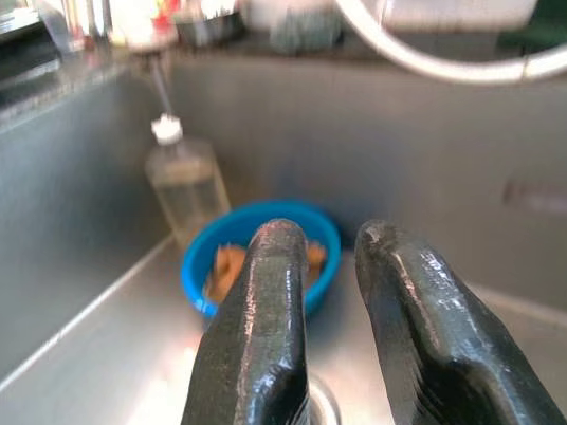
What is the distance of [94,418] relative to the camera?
38.7cm

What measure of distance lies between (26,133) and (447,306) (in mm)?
415

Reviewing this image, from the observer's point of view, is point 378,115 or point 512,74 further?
point 378,115

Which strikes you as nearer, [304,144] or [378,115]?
[378,115]

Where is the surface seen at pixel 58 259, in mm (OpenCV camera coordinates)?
(-232, 48, 432)

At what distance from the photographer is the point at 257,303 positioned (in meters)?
0.065

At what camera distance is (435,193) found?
0.367m

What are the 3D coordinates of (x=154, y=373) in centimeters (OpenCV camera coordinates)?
(-12.6, 15.8, 41.3)

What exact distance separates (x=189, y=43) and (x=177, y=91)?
0.188ft

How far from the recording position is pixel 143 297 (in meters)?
0.483

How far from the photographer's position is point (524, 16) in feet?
1.001

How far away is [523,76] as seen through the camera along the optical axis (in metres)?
0.270

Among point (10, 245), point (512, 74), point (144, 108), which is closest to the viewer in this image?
point (512, 74)

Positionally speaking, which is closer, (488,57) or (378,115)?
(488,57)

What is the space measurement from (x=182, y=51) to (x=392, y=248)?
1.394 ft

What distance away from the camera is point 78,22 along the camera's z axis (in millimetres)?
218

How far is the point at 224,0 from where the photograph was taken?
42.6cm

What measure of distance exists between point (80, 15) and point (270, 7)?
24.1 cm

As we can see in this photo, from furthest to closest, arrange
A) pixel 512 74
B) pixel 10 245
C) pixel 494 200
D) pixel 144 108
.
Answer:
1. pixel 144 108
2. pixel 10 245
3. pixel 494 200
4. pixel 512 74

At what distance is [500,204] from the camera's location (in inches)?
13.27

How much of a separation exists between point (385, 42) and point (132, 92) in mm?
285

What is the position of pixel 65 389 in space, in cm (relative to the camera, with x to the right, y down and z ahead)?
(-21.4, 17.4, 41.2)

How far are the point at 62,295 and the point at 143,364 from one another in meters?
0.117
